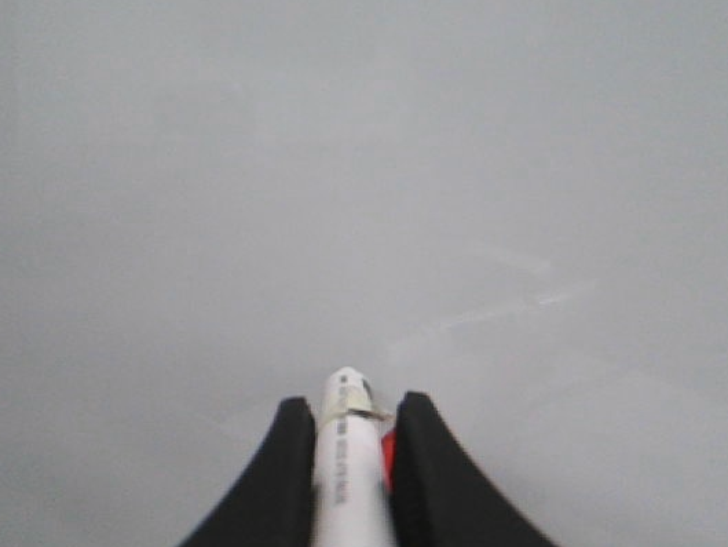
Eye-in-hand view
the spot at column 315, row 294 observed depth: 234 mm
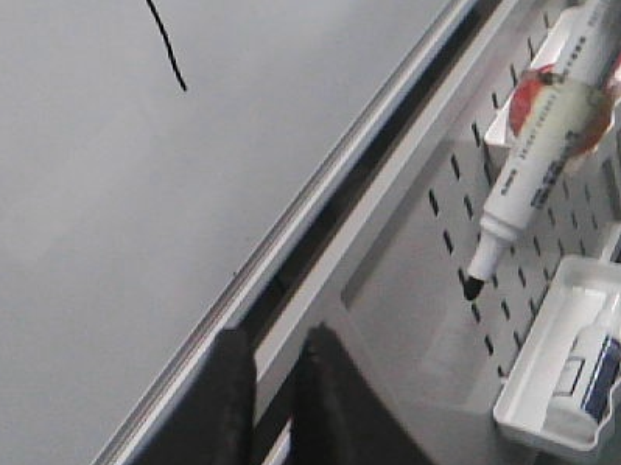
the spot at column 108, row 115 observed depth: 316 mm
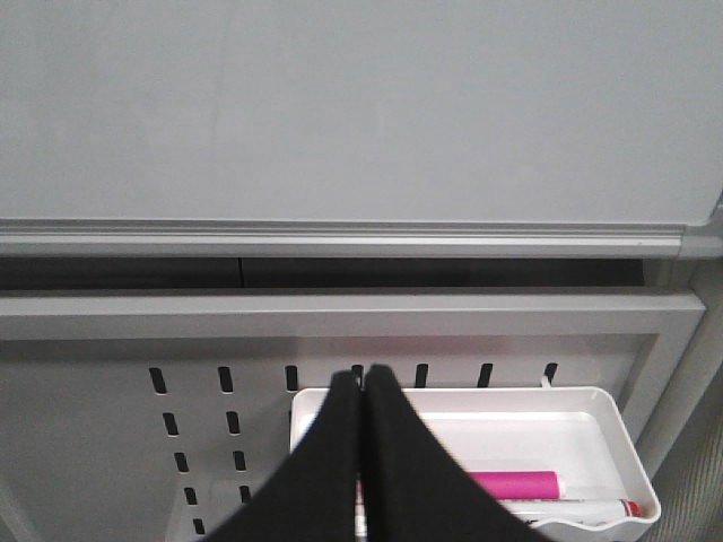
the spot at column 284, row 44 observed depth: 218 mm
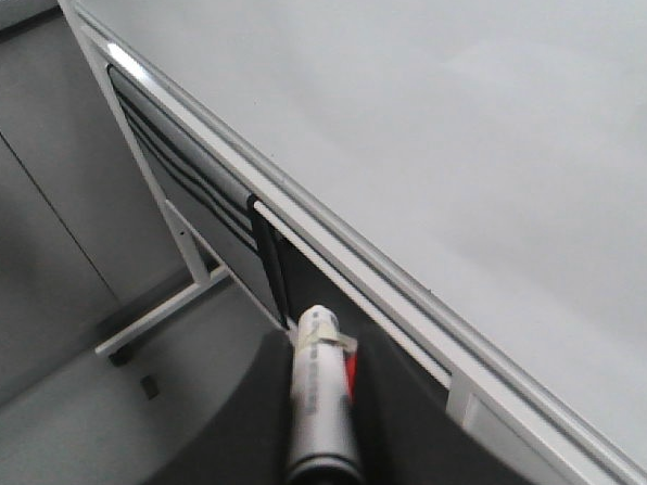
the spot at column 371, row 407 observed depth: 87 mm
